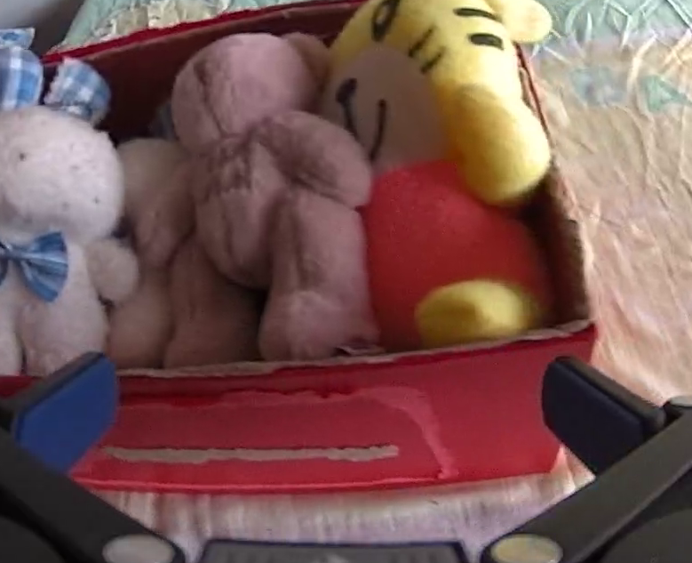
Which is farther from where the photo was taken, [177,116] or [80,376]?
[177,116]

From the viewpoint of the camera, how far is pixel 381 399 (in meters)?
0.20

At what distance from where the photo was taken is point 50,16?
70.3 cm

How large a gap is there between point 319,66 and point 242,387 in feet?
0.46

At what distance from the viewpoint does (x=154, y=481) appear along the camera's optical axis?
29.1cm

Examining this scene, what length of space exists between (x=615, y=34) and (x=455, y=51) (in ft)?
0.96

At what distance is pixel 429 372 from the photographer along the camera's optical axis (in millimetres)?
191

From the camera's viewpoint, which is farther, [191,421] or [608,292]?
[608,292]

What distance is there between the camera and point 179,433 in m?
0.23

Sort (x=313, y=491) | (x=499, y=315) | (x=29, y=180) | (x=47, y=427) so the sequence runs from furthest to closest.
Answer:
(x=313, y=491) > (x=29, y=180) > (x=499, y=315) > (x=47, y=427)

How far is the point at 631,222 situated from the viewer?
348 millimetres

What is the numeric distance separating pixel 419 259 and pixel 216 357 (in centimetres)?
8.3

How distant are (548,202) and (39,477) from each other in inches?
7.20

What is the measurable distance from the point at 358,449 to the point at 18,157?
165 millimetres

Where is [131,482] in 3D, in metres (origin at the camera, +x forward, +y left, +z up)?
(0.293, 0.101, -0.097)

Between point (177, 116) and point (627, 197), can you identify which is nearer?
point (177, 116)

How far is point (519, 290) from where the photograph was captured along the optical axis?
0.654 ft

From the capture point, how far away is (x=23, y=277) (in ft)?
0.77

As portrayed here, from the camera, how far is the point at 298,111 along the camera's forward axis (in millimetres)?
244

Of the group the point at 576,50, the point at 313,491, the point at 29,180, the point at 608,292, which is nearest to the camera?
the point at 29,180

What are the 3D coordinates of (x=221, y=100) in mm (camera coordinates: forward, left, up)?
(243, 48, 68)

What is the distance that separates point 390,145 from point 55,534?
0.19 m

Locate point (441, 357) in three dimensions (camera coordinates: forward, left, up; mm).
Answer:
(187, -27, -22)
